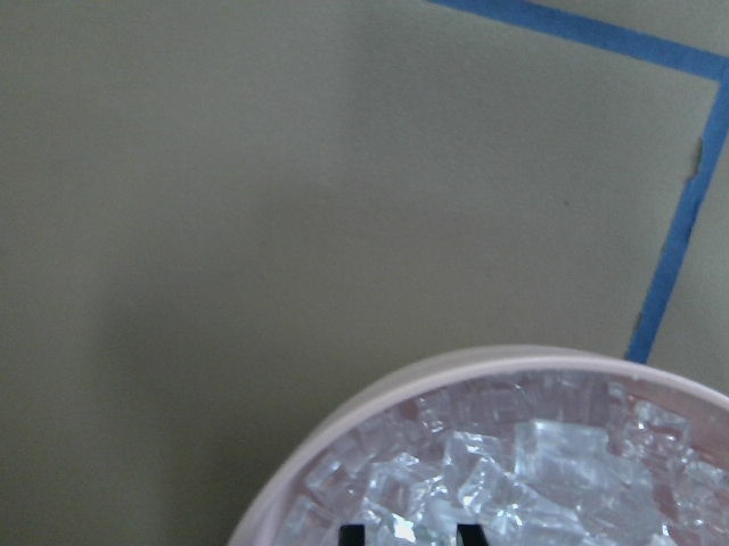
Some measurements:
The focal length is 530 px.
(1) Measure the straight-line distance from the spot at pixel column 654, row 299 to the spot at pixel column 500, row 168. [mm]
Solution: 91 mm
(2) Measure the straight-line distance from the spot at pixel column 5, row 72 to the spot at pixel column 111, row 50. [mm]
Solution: 48 mm
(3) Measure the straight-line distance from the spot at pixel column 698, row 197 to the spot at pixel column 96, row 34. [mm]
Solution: 267 mm
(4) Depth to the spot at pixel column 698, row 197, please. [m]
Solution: 0.227 m
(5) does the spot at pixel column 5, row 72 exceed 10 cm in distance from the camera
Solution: Yes
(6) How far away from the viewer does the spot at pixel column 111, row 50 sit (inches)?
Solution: 8.8 in
